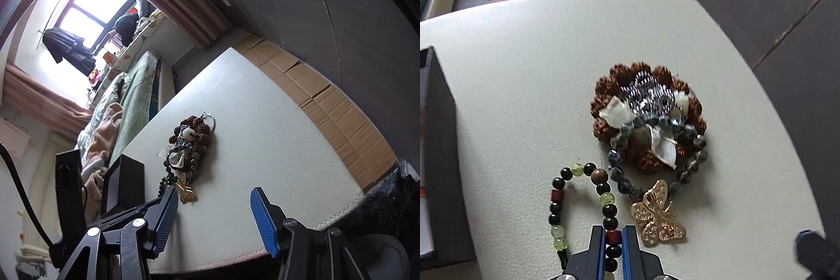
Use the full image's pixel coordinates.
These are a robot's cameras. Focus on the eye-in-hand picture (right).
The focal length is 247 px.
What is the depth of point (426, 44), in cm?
16.2
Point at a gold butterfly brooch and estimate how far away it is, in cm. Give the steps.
Location: (657, 215)
Opposite edges: (645, 192), (667, 242)
Apparent size = sqrt((667 - 645)**2 + (242 - 192)**2) = 55 px
Physical size ~ 3.5 cm
Depth = focal length * physical size / apparent size = 247 * 3.5 / 55 = 15.7 cm
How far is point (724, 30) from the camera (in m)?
0.61
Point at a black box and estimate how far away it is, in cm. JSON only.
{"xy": [445, 146], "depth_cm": 11.5}
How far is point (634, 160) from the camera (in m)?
0.16
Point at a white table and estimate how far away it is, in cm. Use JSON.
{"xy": [530, 59], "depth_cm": 17.9}
